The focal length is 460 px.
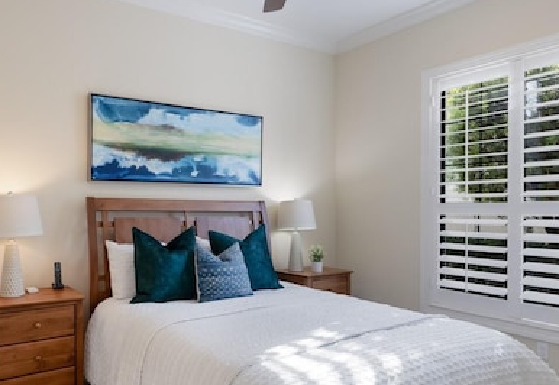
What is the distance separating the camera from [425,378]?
186 centimetres

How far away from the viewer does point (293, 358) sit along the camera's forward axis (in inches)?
73.0

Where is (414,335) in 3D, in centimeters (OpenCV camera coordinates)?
(62, 66, 223)

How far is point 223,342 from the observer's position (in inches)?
80.2

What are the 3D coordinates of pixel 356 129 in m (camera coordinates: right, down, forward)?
(0.72, -0.61, 4.59)

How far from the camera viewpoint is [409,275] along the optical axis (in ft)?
13.4

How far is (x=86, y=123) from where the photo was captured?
3.20 metres

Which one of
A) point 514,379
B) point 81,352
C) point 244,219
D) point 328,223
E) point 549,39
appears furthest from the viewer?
point 328,223

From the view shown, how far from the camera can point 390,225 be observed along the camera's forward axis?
13.9ft

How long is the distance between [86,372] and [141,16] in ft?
8.56

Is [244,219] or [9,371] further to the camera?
[244,219]

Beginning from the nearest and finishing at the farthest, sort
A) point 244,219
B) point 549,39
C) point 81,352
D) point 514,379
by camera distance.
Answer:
point 514,379 → point 81,352 → point 549,39 → point 244,219

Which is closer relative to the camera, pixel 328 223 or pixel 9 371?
pixel 9 371

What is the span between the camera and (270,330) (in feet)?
7.34

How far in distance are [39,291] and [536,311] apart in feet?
10.8

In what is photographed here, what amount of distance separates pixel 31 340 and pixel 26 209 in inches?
30.5

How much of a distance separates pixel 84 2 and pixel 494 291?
11.9ft

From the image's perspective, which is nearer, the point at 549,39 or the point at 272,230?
the point at 549,39

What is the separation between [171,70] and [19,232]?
1.75 m

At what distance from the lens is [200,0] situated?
11.9ft

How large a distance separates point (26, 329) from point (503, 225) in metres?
3.24

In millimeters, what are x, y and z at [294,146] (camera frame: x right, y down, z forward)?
(126, -435, 4469)

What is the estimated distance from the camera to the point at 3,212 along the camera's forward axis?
8.30ft
